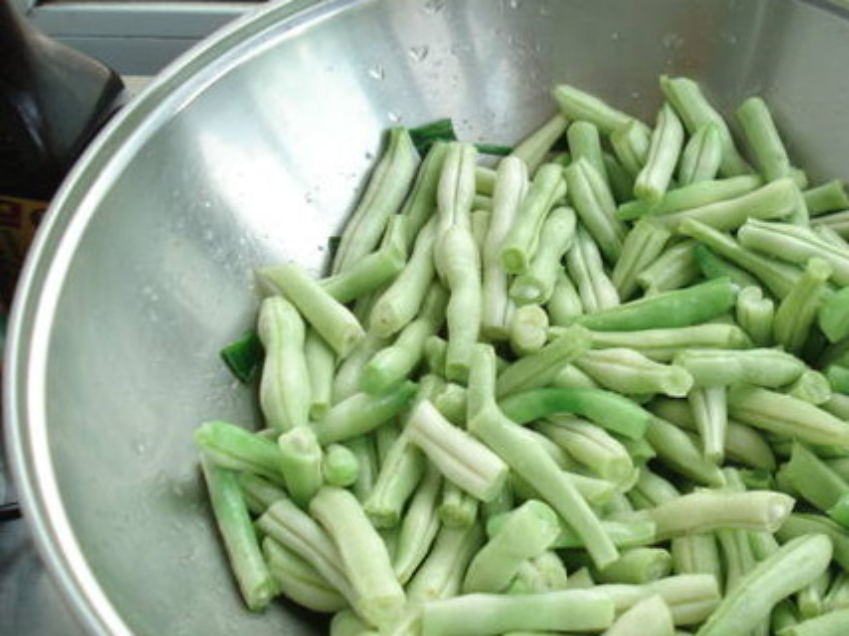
- Estimate the camera's range to the green bean at [531, 458].
a. 48.7 cm
b. 10.9 cm
c. 23.0 cm
- a.
- How far off is the pile of green beans from whoever took this picture?
a. 25.8 cm
b. 13.1 cm
c. 50.8 cm
d. 100.0 cm
- c.
- What is the Euclidean distance between the point at [688, 531] and the point at [124, 152]?
a. 94.3 cm
b. 32.7 cm
c. 19.2 cm
d. 55.5 cm
- c.
- Between the pile of green beans at [613, 436] and the green bean at [531, 458], how far is it?
a. 3.2 cm
b. 1.6 cm
- a.
- How much distance separates the camera from the point at [124, 152]?
a. 74.4 cm
b. 50.1 cm
- b.
- Find the depth of the point at [273, 301].
a. 83.5 cm
b. 52.7 cm
- b.
- Compute the depth of the point at [688, 531] in camera coordinates.
a. 29.8 cm
b. 49.1 cm
- b.
- Could you work out the distance between the point at [64, 259] and the point at [273, 301]?
a. 10.9 cm
b. 6.8 cm
- b.
